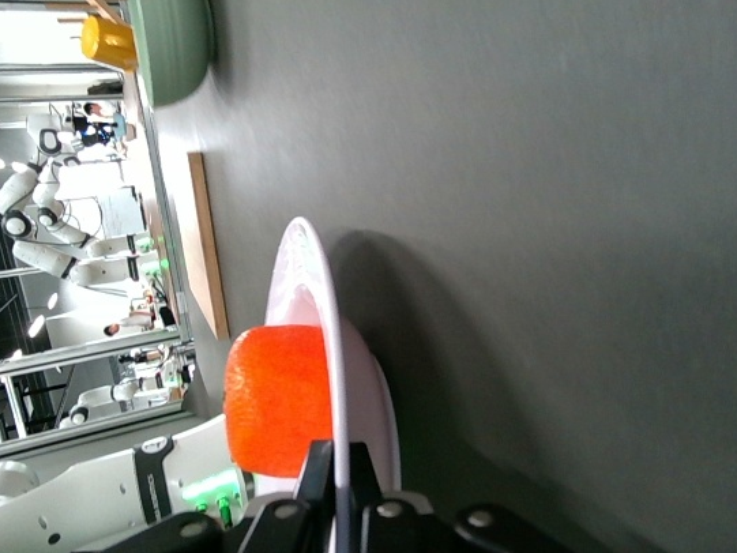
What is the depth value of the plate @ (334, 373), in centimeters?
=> Approximately 15 centimeters.
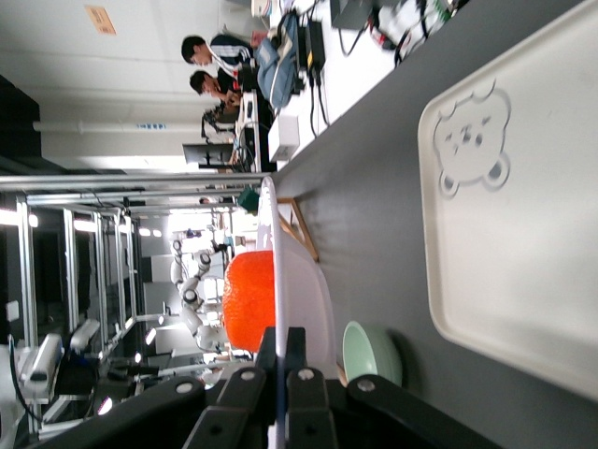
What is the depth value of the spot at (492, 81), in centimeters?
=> Approximately 33 centimeters.
